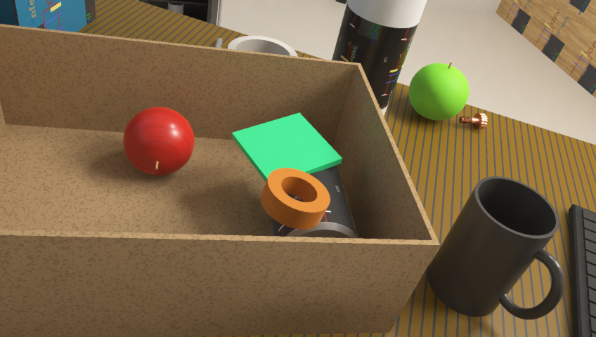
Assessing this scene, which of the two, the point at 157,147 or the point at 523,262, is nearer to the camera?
the point at 523,262

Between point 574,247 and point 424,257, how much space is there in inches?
11.20

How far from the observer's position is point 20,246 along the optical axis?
0.311m

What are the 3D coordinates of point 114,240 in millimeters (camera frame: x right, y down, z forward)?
(-117, 46, 319)

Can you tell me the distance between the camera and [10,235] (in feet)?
0.996

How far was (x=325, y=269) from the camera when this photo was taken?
0.369 meters

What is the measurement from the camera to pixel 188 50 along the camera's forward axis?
1.692 feet

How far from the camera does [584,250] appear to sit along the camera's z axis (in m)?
0.558

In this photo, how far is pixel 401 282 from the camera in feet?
1.295

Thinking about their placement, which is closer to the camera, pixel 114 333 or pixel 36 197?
pixel 114 333

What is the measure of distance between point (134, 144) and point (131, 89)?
81 millimetres

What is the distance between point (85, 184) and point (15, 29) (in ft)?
0.528

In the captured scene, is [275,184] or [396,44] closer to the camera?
[275,184]

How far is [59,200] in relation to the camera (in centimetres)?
48.1

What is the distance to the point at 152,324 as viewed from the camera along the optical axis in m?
0.387

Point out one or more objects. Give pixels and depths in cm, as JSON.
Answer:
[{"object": "tile", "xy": [286, 146], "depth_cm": 48.4}, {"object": "bolt", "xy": [476, 121], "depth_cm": 72.3}, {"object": "mug", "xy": [496, 250], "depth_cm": 41.9}]

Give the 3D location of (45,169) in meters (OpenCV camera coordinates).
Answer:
(-0.255, 0.001, 0.507)

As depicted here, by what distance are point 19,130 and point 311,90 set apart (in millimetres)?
321
